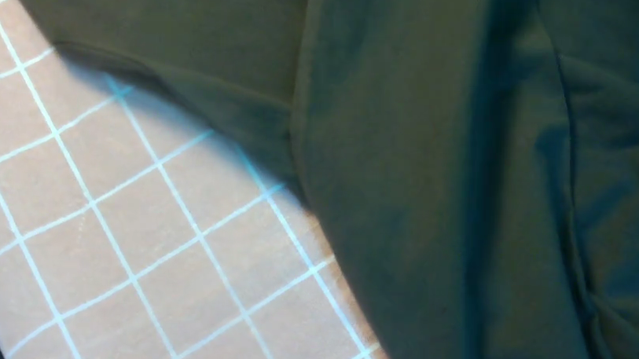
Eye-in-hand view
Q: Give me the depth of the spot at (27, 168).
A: 39 cm
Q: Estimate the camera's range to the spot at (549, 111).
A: 34 cm
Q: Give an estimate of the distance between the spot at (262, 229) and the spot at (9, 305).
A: 13 cm
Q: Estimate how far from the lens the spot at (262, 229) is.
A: 35 cm
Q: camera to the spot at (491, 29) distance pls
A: 36 cm
